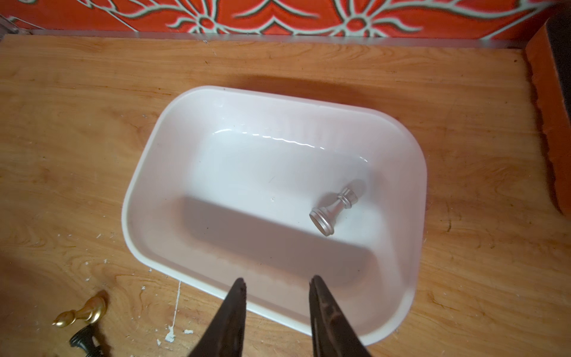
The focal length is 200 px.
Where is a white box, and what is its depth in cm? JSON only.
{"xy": [160, 173], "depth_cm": 21.5}
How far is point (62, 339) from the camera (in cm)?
23.2
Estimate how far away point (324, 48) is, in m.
0.274
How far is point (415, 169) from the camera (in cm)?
14.9
